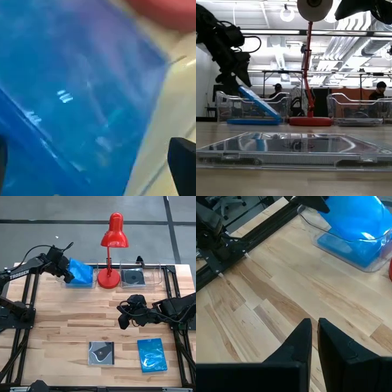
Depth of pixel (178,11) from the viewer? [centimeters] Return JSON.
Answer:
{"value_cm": 25.3}
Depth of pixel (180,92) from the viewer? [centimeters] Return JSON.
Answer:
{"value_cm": 26.4}
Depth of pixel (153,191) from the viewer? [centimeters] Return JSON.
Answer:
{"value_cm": 23.3}
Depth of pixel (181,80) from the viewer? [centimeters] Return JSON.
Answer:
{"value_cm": 26.8}
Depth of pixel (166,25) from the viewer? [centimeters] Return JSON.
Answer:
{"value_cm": 27.1}
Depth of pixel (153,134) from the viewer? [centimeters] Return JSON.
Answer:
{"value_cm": 24.5}
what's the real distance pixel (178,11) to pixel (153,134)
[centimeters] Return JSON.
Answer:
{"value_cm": 10.8}
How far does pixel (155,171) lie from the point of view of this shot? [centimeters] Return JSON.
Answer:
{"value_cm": 23.8}
